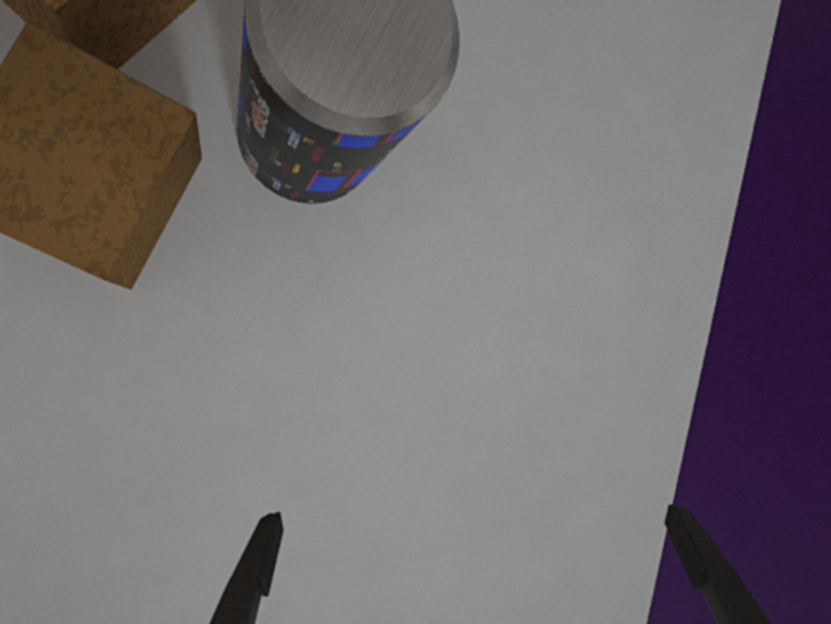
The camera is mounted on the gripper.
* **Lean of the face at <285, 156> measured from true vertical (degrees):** 0
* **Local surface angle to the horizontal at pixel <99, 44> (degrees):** 90
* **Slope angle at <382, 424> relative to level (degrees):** 0
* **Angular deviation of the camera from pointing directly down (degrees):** 17
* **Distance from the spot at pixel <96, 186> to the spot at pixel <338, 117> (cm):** 9
